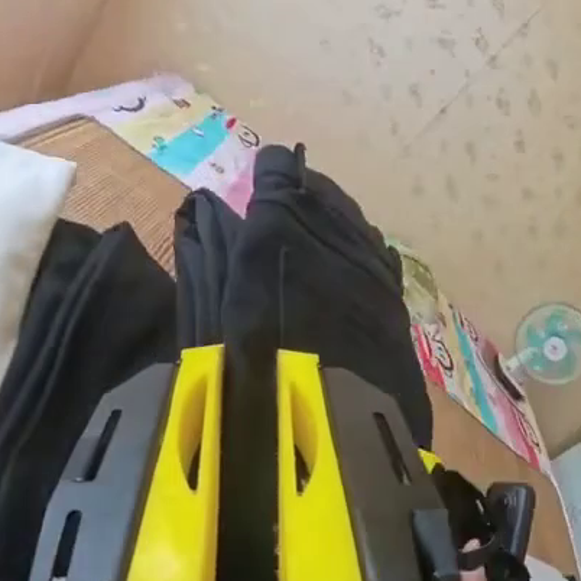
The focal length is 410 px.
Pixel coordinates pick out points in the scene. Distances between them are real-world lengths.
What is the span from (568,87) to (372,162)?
931 mm

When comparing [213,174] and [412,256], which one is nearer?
[213,174]

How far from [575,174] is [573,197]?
0.11m

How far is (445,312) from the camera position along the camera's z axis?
5.756 feet

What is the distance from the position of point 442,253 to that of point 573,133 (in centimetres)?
81.0

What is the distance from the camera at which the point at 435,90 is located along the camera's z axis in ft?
5.06

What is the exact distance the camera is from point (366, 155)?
1.69 metres

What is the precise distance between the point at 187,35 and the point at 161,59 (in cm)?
15.6

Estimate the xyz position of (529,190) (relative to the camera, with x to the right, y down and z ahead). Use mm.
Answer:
(1045, -471, 1631)

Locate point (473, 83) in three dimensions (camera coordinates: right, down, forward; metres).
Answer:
(0.745, -0.865, 1.501)

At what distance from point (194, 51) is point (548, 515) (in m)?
2.23

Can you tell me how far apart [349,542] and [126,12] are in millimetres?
2080

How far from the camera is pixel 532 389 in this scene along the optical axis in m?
2.04

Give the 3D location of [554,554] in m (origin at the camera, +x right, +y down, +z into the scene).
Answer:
(0.867, 0.785, 0.964)

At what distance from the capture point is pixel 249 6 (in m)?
1.48

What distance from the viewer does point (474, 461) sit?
1012 mm

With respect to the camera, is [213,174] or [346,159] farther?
[346,159]

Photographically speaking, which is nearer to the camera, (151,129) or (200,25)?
(151,129)

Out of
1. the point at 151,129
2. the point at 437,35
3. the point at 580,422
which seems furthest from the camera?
the point at 580,422

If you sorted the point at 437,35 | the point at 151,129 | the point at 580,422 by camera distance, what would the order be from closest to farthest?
1. the point at 151,129
2. the point at 437,35
3. the point at 580,422

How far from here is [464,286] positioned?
1.87 m

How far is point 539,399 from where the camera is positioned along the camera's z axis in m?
2.06

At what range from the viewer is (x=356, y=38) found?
1497mm
